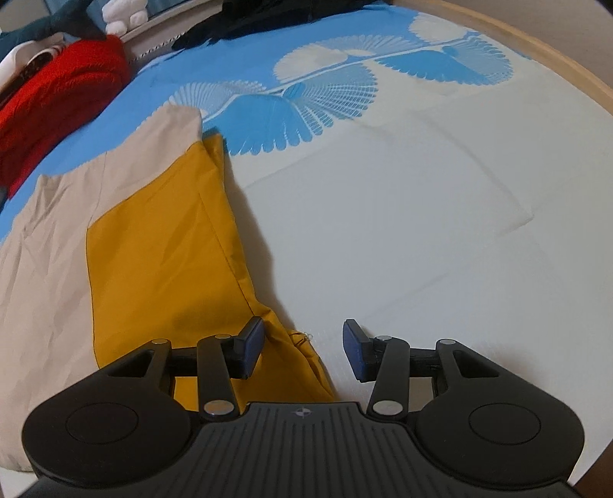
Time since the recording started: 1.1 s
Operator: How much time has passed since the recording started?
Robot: 1.1 s
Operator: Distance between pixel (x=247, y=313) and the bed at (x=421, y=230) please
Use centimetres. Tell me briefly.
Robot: About 13.9 cm, straight-line.
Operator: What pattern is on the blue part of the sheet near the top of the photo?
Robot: It has fan-like or feathery shapes in blue and white.
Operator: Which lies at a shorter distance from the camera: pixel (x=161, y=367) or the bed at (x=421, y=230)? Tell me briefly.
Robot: Pixel (x=161, y=367) is the nearer one.
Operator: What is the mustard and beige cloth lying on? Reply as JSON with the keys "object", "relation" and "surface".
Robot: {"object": "mustard and beige cloth", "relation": "on", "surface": "blue and white sheet"}
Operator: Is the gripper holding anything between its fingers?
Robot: No, the gripper's fingers are open and nothing is held between them.
